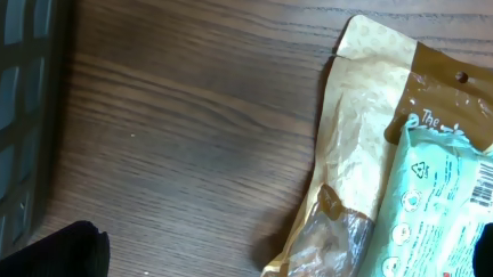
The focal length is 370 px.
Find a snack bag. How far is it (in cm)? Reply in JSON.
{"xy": [399, 84], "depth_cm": 21.4}
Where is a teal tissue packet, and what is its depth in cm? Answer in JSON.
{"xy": [449, 184], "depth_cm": 20.5}
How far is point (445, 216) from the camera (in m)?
0.207
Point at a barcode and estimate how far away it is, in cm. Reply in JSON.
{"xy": [486, 185], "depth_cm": 21.3}
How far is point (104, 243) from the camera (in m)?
0.096
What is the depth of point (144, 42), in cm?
22.2
